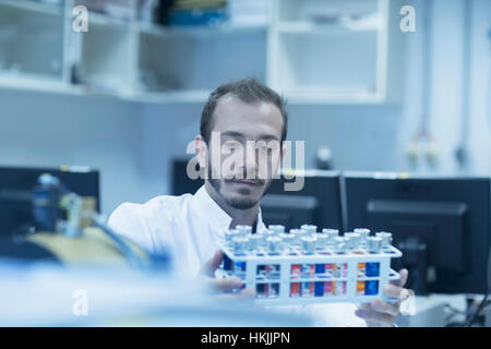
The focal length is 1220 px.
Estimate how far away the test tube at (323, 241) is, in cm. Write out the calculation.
Opposite edges: (321, 233), (321, 249)
Physical size ≈ 2.9 cm
Size in the image = 249 - 233 = 16 px
Distance = focal length × physical size / size in the image = 1220 × 2.9 / 16 = 221.1 cm
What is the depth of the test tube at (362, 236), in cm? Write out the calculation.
Opposite edges: (353, 231), (370, 231)
Physical size ≈ 3.0 cm
Size in the image = 370 - 353 = 17 px
Distance = focal length × physical size / size in the image = 1220 × 3.0 / 17 = 215.3 cm
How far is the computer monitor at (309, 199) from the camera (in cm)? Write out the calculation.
Opposite edges: (261, 204), (341, 204)
Physical size ≈ 16.0 cm
Size in the image = 341 - 261 = 80 px
Distance = focal length × physical size / size in the image = 1220 × 16.0 / 80 = 244.0 cm
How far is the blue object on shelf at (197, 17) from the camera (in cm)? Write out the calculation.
Opposite edges: (168, 18), (227, 17)
Physical size ≈ 21.6 cm
Size in the image = √((227 - 168)² + (18 - 17)²) = 59 px
Distance = focal length × physical size / size in the image = 1220 × 21.6 / 59 = 446.6 cm
